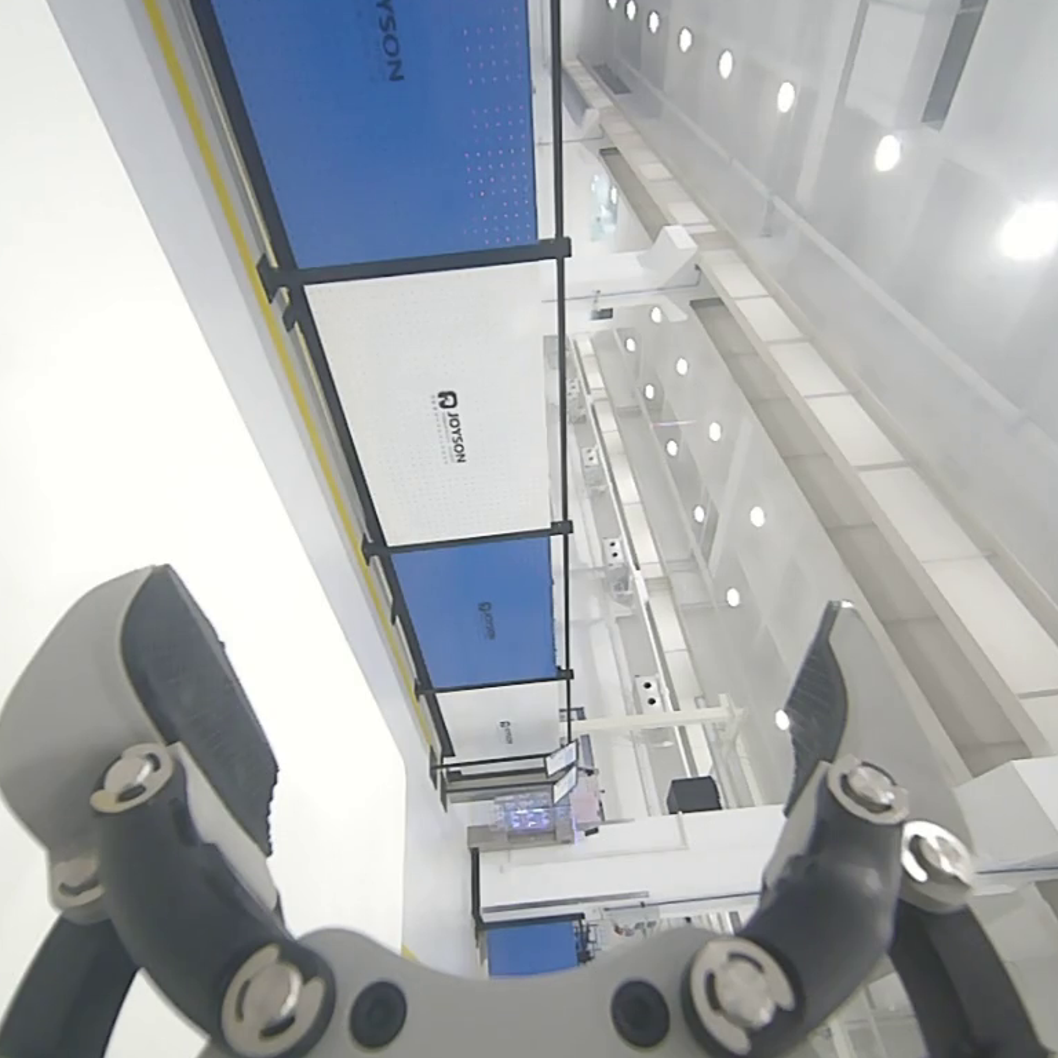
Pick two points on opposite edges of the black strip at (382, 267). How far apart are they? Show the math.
True size ≈ 99.2 cm
Endpoints: (279, 280), (571, 246)
Size in the image = √((571 − 279)² + (280 − 246)²) = 294 px
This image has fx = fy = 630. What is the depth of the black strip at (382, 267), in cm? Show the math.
Distance from the camera = focal length × true size / size in the image = 630 × 99.2 / 294 = 212.6 cm
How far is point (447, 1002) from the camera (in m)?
0.06
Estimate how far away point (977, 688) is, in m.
3.35
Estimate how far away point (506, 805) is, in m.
3.85
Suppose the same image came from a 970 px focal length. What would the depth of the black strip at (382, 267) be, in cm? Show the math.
Distance from the camera = focal length × true size / size in the image = 970 × 99.2 / 294 = 327.3 cm
